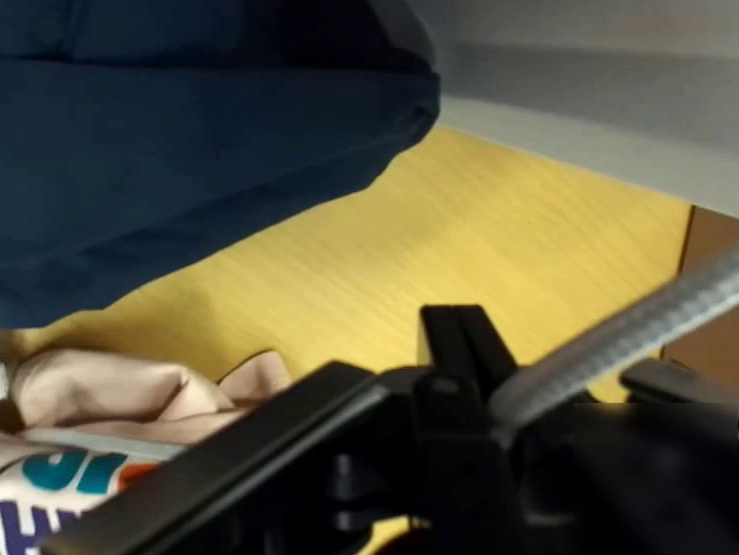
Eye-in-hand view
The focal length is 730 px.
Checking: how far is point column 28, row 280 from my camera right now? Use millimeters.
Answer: About 260 mm from the camera.
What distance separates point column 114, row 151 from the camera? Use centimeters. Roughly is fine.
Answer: That's 23 cm.
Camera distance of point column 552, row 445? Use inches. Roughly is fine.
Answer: The camera is 4 in from point column 552, row 445.
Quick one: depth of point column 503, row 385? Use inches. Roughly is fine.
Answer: Depth: 5 in.
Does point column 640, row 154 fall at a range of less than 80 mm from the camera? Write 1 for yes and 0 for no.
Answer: 0
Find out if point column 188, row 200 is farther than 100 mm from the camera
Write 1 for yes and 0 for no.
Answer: 1
